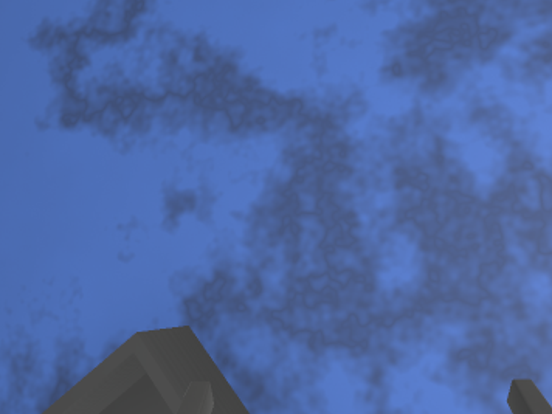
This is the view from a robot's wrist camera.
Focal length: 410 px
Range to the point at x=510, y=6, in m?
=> 0.175
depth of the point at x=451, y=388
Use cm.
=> 14.9
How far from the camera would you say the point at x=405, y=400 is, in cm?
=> 15.3
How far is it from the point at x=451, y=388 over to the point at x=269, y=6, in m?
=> 0.191
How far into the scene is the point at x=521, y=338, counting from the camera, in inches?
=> 5.7
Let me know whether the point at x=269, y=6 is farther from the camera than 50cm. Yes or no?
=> no
